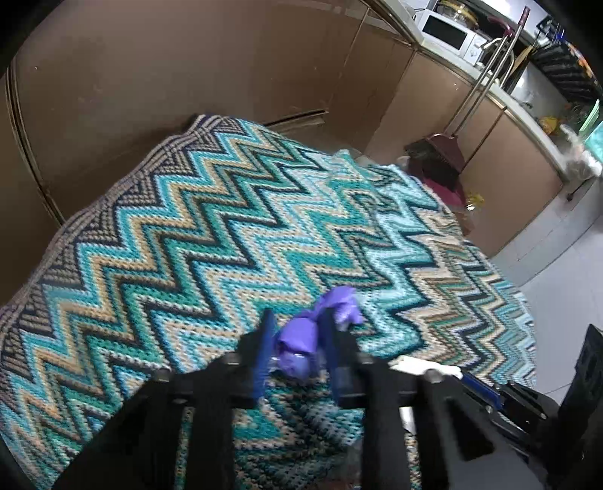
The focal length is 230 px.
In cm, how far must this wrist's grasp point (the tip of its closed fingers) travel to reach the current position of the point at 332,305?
2.1

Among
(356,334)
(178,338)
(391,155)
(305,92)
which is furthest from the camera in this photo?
(391,155)

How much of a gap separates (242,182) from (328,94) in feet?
1.342

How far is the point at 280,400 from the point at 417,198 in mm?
237

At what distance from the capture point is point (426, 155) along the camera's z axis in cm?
64.5

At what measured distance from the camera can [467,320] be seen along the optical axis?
17.8 centimetres

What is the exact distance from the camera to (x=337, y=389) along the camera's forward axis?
0.067m

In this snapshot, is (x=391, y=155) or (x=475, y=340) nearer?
(x=475, y=340)

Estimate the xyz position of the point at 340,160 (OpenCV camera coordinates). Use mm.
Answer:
(45, -98, 227)

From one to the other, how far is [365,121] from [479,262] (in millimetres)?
759

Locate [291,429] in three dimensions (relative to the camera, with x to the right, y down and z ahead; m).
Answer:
(-0.004, 0.099, 0.104)

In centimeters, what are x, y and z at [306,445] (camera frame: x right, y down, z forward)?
(0.5, 10.9, 9.9)

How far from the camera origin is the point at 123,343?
102 mm

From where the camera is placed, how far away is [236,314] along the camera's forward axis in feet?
0.443

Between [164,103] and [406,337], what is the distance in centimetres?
32.6

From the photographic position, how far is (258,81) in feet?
0.886

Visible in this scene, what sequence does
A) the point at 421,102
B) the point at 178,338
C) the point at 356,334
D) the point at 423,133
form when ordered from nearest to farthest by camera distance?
the point at 178,338
the point at 356,334
the point at 421,102
the point at 423,133

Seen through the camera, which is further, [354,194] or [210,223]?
[354,194]

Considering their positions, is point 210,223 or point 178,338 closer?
point 178,338

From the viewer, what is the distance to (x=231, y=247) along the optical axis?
0.524ft

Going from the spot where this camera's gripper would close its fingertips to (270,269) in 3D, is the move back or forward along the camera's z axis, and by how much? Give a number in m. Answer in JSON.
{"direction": "forward", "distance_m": 0.028}

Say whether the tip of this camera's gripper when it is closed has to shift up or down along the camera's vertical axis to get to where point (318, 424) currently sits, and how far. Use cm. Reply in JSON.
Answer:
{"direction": "down", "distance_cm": 6.5}

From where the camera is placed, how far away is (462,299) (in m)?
0.190

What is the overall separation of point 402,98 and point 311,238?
3.351 feet

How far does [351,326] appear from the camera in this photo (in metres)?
0.147

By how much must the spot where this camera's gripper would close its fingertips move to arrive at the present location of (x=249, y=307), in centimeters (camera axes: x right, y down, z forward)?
(-3.0, -0.2, 0.9)

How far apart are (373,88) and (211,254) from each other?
0.766 meters
